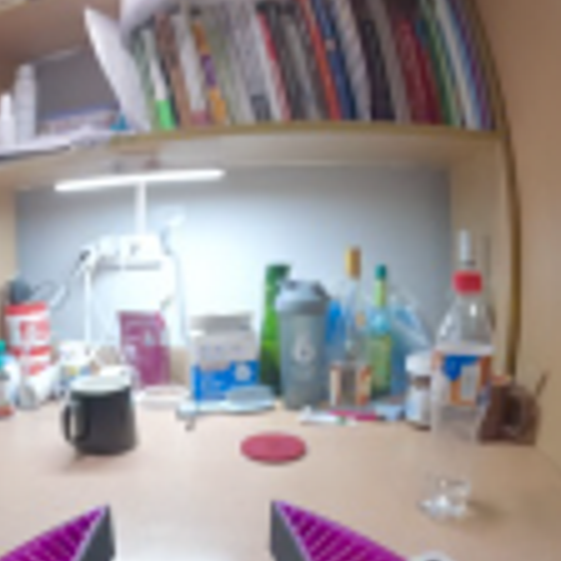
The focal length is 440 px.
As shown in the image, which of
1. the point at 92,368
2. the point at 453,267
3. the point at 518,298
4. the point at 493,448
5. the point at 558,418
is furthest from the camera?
the point at 453,267

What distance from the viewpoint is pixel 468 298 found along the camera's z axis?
0.412 metres

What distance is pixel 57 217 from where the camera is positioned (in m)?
1.028

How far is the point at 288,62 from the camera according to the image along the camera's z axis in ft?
2.251

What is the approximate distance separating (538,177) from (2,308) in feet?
3.543

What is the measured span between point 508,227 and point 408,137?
22.1 centimetres

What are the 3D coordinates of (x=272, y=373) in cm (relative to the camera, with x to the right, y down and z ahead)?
(-1.2, 17.8, 83.5)

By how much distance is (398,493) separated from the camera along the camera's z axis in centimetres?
45.9

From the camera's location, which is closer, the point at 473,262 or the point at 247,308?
the point at 473,262

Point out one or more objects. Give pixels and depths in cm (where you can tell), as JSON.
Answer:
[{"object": "pale wooden desk", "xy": [157, 523], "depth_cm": 38.2}, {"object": "dark mug", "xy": [102, 413], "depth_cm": 53.6}, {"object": "wooden shelf", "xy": [232, 142], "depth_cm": 70.0}, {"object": "strip lamp", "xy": [137, 182]}]

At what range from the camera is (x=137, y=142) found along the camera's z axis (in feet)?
2.135

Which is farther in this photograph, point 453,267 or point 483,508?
point 453,267

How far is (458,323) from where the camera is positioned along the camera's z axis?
40.9 centimetres

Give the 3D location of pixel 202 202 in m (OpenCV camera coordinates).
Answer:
(-0.180, -0.189, 1.029)

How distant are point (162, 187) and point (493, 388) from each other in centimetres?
83.6

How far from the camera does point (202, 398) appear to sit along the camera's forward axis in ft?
2.563

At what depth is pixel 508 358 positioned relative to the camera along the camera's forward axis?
2.217ft

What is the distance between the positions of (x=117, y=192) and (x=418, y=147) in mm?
710
